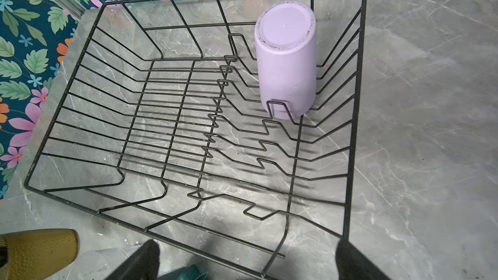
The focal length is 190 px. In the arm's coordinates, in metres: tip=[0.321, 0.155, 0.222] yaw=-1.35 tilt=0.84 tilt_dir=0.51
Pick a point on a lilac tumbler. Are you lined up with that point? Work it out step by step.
Lilac tumbler: pixel (286, 24)
Spot straight below the gripper: (286, 222)
Error right in the image: about 0.028 m
Error up in the image: about 0.178 m
Image right, in the arm's axes = (cos(yaw), sin(yaw)) = (cos(-1.35), sin(-1.35)) = (0.219, -0.976)
Image up, in the arm's axes = (-sin(yaw), cos(yaw)) = (0.976, 0.219)
Move = error right * image right + error up * image up = 0.028 * (0.219, -0.976) + 0.178 * (0.976, 0.219) = (0.180, 0.012) m
Target = tip + move = (0.321, 0.155) + (0.180, 0.012) = (0.501, 0.167) m
Length of the move = sqrt(0.180^2 + 0.012^2) = 0.180 m
Lined up (within 0.02 m)? 0.180 >= 0.02, so no
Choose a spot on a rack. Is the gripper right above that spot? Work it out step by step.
Rack: pixel (162, 130)
Spot straight below the gripper: (286, 222)
Error right in the image: about -0.240 m
Error up in the image: about 0.164 m
Image right, in the arm's axes = (cos(yaw), sin(yaw)) = (cos(-1.35), sin(-1.35)) = (0.219, -0.976)
Image up, in the arm's axes = (-sin(yaw), cos(yaw)) = (0.976, 0.219)
Move = error right * image right + error up * image up = -0.240 * (0.219, -0.976) + 0.164 * (0.976, 0.219) = (0.108, 0.270) m
Target = tip + move = (0.321, 0.155) + (0.108, 0.270) = (0.429, 0.425) m
Length of the move = sqrt(0.108^2 + 0.270^2) = 0.291 m
Lined up (within 0.02 m)? 0.291 >= 0.02, so no
